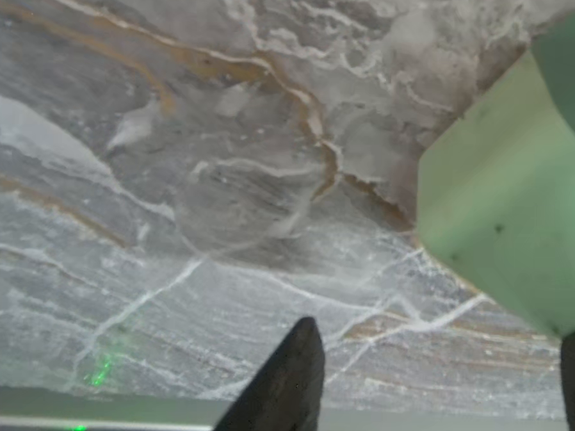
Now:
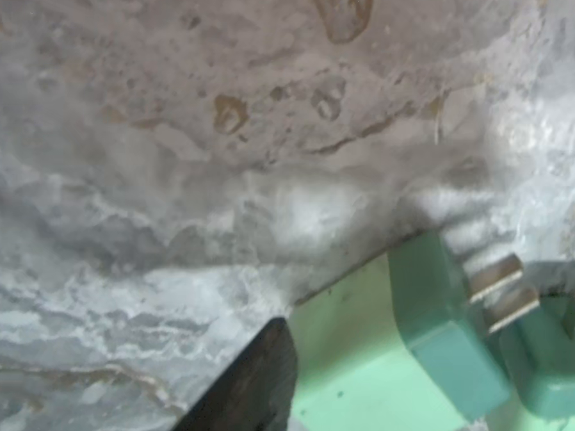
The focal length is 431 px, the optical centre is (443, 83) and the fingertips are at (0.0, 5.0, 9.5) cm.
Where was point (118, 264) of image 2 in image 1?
out of view
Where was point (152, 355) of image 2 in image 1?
[312, 56]
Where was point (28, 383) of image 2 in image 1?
[158, 63]
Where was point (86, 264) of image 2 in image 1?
out of view
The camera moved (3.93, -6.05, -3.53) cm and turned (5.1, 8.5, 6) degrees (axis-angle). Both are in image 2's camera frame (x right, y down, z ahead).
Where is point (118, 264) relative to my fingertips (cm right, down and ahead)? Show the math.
Same point in image 1: out of view, so can't triangulate
Depth ≈ 10.0 cm
Right of the camera ≈ -7.5 cm
Down from the camera ≈ 3.9 cm
From the fingertips = (right, down, depth) − fingertips = (-7.5, 3.9, 10.0) − (0.0, 5.0, 9.5) = (-7.5, -1.1, 0.5) cm
Is that point where the fingertips would close? no
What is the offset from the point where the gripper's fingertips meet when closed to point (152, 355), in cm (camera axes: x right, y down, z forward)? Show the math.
Same point in image 1: (312, 56)
Lens distortion: small
Without the rotation = (312, 56) rotated by (-5.1, -8.5, -6) degrees = (238, 112)
Parallax in y = 112 − 355 = -243 px
Pixels from centre = 112 − 83 = 29 px
Depth = (focal length × move down − pixels from centre × move ahead) ÷ parallax = (431 × (-6.05) − 29 × (-3.53)) ÷ (-243) = (-2607.55 − (-102.37)) ÷ (-243) = -2505.18 ÷ (-243) = 10.3 cm
Right of the camera ≈ -7.0 cm
Down from the camera ≈ 6.1 cm
From the fingertips = (right, down, depth) − fingertips = (-7.0, 6.1, 10.3) − (0.0, 5.0, 9.5) = (-7.0, 1.1, 0.8) cm
Is that point where the fingertips would close? no
